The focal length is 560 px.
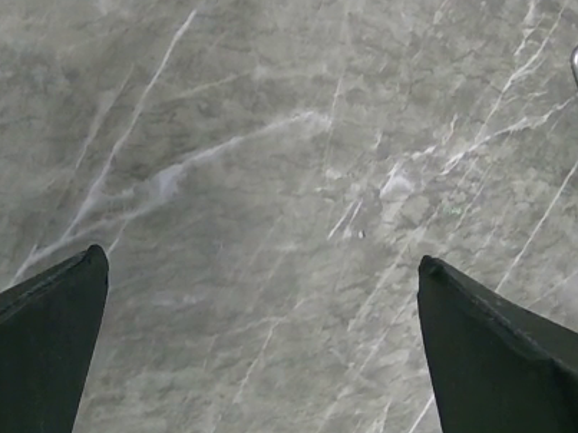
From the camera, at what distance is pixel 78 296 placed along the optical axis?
5.10 inches

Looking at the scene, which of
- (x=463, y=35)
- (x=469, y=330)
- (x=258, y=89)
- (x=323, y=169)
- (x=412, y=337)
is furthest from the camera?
(x=412, y=337)

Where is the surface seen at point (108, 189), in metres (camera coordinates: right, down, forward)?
(-0.078, -0.012, 0.240)

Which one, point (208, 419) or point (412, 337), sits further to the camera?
point (412, 337)

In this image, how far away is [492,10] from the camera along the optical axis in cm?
32.9

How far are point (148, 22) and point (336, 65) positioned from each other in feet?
0.322

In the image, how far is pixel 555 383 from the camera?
7.5 centimetres

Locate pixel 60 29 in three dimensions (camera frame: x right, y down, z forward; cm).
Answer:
(-8.8, -7.2, 21.3)

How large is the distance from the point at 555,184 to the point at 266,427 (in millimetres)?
266

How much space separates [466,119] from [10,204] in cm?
25.6

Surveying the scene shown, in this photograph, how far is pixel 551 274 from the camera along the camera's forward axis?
1.435 feet

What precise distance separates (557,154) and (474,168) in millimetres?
87

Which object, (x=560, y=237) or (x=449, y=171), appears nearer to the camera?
(x=449, y=171)

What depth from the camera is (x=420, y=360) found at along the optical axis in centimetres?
38.0

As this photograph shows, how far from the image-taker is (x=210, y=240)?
273 mm

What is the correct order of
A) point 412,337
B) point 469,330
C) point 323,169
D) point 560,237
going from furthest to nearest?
1. point 560,237
2. point 412,337
3. point 323,169
4. point 469,330

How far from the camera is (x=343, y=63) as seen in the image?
11.22 inches

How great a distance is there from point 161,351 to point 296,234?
9.0 cm

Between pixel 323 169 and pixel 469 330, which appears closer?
pixel 469 330

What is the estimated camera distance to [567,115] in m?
0.393

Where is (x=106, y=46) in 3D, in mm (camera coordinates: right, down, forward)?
(-74, -69, 224)

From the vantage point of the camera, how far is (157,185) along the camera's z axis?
25.1 cm

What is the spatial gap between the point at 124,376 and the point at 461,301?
20.1 centimetres
